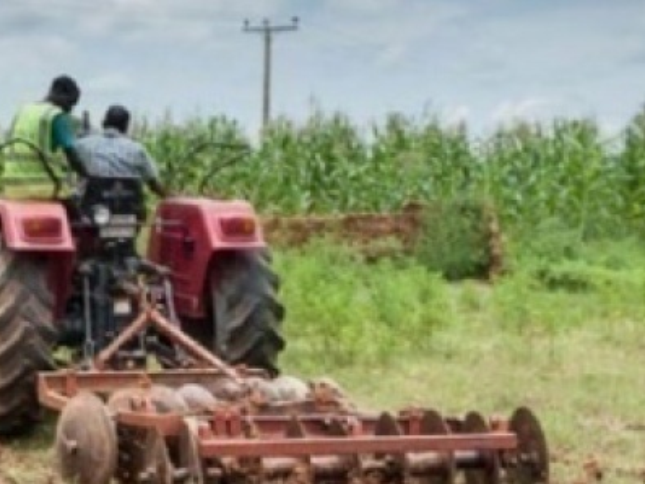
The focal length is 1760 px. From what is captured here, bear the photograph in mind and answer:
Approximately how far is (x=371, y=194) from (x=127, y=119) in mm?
14025

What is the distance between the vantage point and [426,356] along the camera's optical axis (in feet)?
38.9

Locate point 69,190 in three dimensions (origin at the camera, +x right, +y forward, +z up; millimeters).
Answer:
(-1283, 8892, 259)

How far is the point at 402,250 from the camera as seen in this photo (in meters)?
19.4

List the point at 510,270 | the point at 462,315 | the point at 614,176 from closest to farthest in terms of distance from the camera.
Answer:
1. the point at 462,315
2. the point at 510,270
3. the point at 614,176

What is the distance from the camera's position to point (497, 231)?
63.6ft

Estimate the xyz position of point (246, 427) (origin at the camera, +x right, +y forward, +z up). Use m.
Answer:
(-0.28, 6.39, -0.68)

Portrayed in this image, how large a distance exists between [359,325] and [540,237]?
9088 mm

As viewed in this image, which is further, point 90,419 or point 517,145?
point 517,145

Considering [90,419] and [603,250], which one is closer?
[90,419]

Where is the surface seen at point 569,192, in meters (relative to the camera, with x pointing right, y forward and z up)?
(3.13, 22.46, 0.63)

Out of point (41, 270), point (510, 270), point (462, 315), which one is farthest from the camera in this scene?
point (510, 270)

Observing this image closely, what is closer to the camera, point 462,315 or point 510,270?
point 462,315

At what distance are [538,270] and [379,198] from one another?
5.10m

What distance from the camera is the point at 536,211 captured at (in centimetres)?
2217

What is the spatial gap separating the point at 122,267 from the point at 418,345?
387 centimetres

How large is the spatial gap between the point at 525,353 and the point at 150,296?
13.6 feet

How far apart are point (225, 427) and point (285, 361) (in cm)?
509

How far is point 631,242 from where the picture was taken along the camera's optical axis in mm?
20503

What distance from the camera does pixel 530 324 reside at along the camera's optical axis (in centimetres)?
1336

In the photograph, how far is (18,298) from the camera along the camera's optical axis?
8.29 metres

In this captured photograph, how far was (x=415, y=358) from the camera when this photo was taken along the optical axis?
11.7m

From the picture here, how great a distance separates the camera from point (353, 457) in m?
6.38
